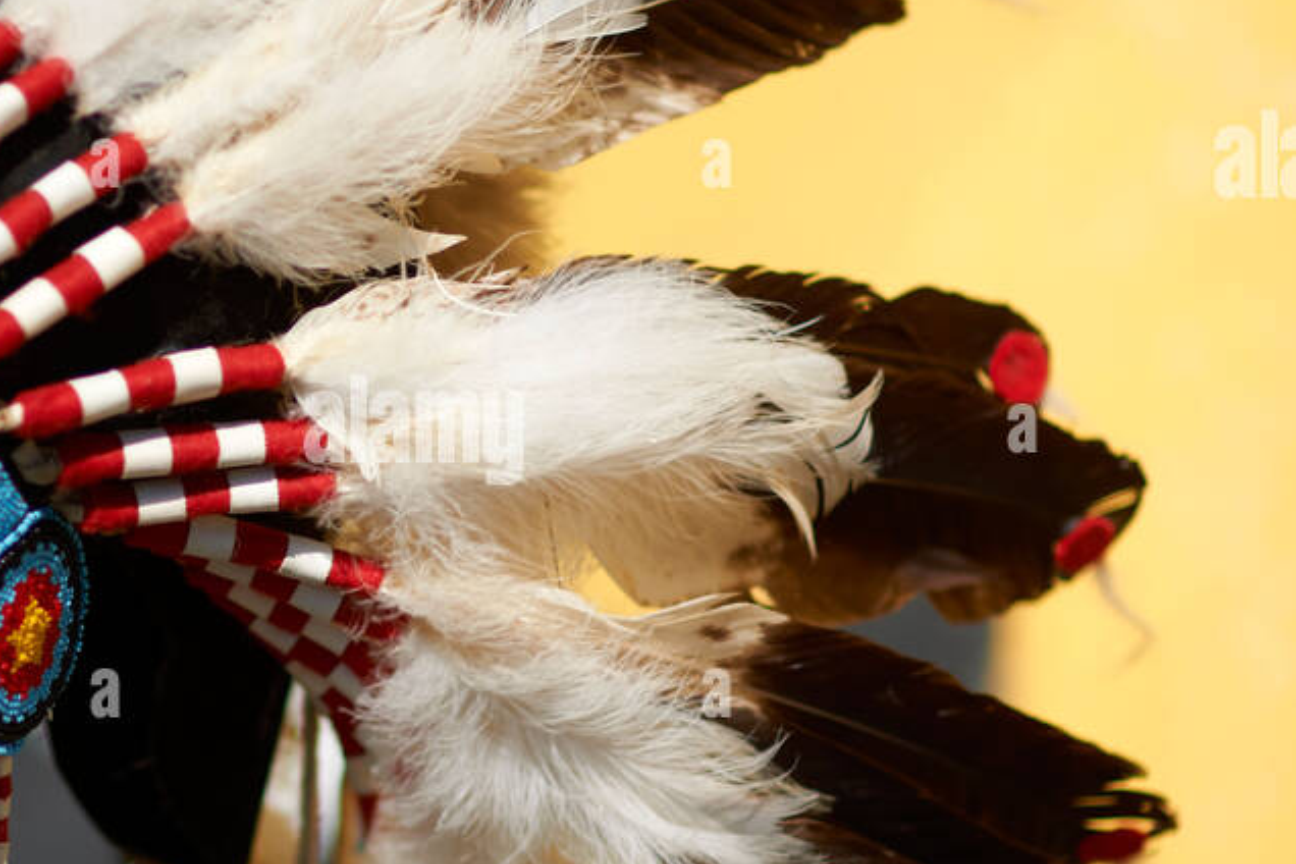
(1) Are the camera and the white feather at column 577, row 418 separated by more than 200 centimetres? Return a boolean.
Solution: false
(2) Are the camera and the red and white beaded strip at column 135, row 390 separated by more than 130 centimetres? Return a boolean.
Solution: false
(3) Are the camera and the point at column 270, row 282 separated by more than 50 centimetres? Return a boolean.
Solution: true
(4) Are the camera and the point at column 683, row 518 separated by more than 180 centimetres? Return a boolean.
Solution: false
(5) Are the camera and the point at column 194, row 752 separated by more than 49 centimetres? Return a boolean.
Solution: true
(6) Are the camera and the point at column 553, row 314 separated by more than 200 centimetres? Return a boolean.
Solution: false
